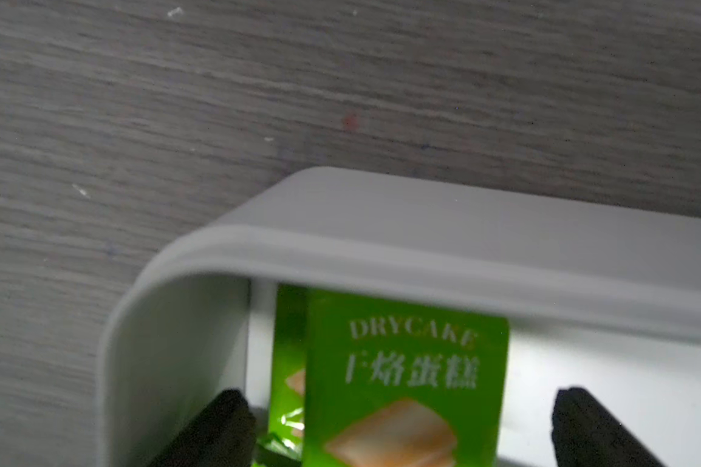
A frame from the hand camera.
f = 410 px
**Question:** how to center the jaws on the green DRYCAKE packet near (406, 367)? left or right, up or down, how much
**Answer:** 4 mm right, 15 mm up.

